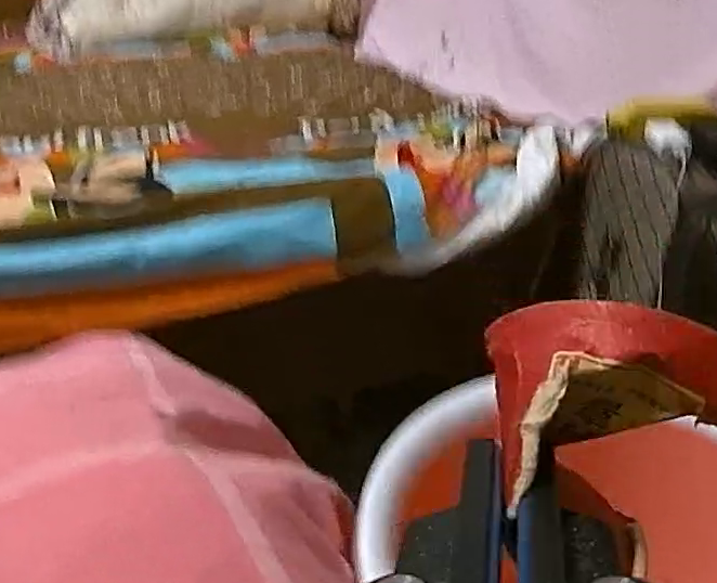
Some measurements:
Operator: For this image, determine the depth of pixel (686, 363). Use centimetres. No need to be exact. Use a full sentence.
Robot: In camera coordinates, pixel (686, 363) has a depth of 10 centimetres.
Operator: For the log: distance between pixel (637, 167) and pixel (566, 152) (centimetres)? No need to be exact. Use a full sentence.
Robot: The segment joining pixel (637, 167) and pixel (566, 152) has a length of 10 centimetres.
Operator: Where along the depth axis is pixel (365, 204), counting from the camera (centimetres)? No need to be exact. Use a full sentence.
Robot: Pixel (365, 204) lies at roughly 74 centimetres from the camera.
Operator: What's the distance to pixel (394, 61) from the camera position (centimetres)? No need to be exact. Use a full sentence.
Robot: Pixel (394, 61) appears at a camera distance of 167 centimetres.
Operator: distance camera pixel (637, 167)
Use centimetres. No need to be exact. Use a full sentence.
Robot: The distance between the camera and pixel (637, 167) comes out to 78 centimetres.
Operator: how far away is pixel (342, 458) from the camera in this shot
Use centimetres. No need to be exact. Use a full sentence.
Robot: The distance between the camera and pixel (342, 458) comes out to 80 centimetres.
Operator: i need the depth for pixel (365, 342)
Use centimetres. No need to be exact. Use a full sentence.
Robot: Seen from the camera, pixel (365, 342) lies at a depth of 78 centimetres.
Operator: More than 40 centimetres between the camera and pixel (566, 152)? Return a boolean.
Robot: True
